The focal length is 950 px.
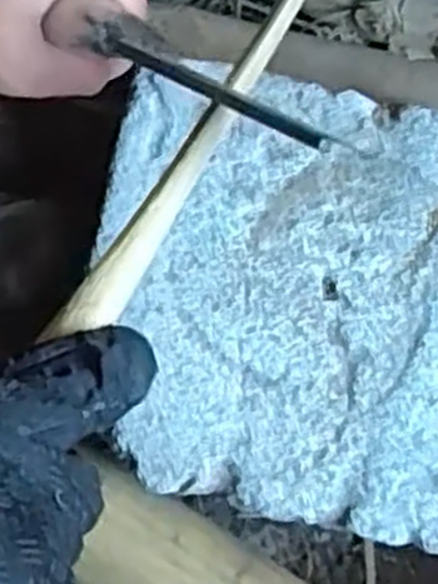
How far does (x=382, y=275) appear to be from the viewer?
0.43 m

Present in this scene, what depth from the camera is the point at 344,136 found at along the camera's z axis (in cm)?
42.8

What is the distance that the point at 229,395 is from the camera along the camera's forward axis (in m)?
0.42

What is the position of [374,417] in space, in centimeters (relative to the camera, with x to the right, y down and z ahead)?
(6.9, 5.4, 42.5)

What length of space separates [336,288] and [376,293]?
1.8cm

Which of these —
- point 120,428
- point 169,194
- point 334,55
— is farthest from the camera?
point 334,55

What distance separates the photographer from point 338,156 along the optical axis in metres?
0.43

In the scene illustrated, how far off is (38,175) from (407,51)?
0.21 metres

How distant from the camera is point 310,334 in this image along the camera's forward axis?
0.43 m

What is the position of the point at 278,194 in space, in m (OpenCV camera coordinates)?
(0.027, -0.044, 0.427)

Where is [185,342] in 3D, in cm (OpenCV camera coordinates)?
(-1.4, 2.1, 42.3)

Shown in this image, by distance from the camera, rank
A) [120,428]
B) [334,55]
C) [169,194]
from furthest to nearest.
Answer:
[334,55]
[120,428]
[169,194]

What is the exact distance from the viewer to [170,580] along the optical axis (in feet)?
1.47

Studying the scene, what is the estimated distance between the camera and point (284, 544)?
1.701ft

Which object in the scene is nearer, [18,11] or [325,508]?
[18,11]

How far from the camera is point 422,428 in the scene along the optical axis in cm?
42.3

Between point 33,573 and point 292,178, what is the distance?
0.25 m

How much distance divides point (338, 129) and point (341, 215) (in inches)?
1.56

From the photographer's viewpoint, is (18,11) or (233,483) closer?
(18,11)

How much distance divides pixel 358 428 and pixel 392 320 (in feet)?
0.16

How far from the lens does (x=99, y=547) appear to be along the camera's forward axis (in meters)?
0.45

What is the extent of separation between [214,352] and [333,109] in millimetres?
122

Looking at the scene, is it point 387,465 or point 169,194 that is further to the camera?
point 387,465
